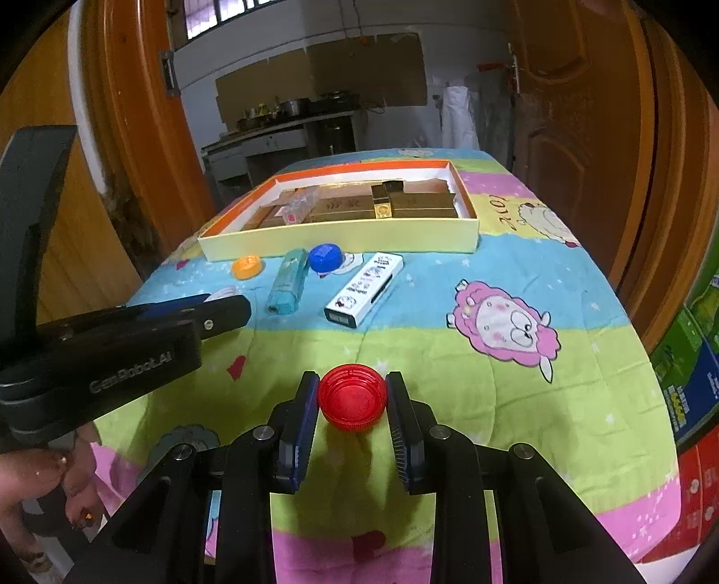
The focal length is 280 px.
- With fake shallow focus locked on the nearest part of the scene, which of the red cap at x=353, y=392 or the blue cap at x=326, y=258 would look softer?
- the blue cap
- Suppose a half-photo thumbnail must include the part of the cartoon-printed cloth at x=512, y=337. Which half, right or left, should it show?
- right
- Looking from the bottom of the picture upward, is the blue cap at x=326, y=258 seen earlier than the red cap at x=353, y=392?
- no
